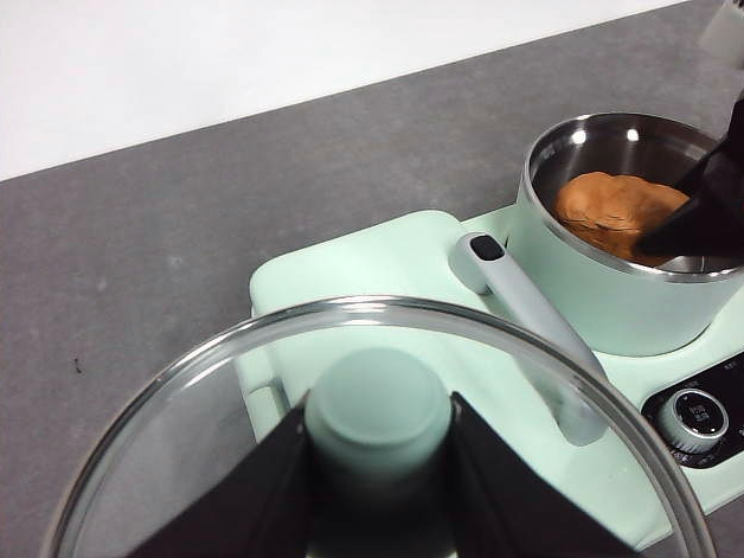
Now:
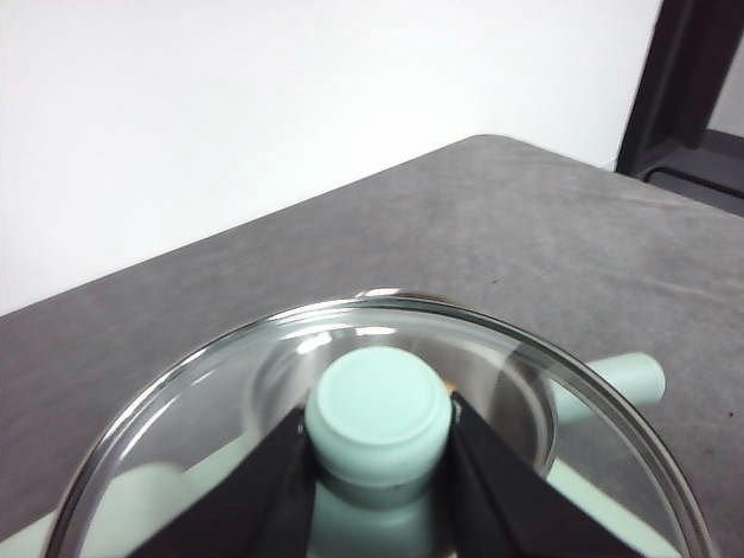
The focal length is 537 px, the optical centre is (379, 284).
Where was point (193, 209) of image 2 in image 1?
[445, 33]
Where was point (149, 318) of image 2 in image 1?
[403, 125]
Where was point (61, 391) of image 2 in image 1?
[341, 168]
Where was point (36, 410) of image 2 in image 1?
[325, 178]
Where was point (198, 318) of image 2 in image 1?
[442, 131]
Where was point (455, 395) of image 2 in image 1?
on the gripper
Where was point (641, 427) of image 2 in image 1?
moved
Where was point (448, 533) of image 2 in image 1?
on the gripper
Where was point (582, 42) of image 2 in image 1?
out of view
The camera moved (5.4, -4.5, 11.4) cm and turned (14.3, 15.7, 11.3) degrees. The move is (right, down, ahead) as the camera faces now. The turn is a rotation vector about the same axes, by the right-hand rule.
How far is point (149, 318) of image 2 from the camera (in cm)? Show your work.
Same point in image 1: (403, 125)
Lens distortion: small
With the camera's turn undone = (403, 125) rotated by (-14.3, -15.7, -11.3) degrees = (237, 274)
Parallax in x = 237 - 149 = 88 px
Pixels from centre = 237 - 379 = -142 px
Depth = (focal length * move right - pixels from centre * move ahead) / parallax = (537 * 5.4 - (-142) * 11.4) / 88 = (2899.8 - (-1618.8)) / 88 = 4518.6 / 88 = 51.3 cm
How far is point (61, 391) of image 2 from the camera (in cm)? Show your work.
Same point in image 1: (341, 168)
Lens distortion: small
With the camera's turn undone = (341, 168) rotated by (-14.3, -15.7, -11.3) degrees = (179, 326)
Parallax in x = 179 - 61 = 118 px
Pixels from centre = 179 - 379 = -200 px
Depth = (focal length * move right - pixels from centre * move ahead) / parallax = (537 * 5.4 - (-200) * 11.4) / 118 = (2899.8 - (-2280)) / 118 = 5179.8 / 118 = 43.9 cm
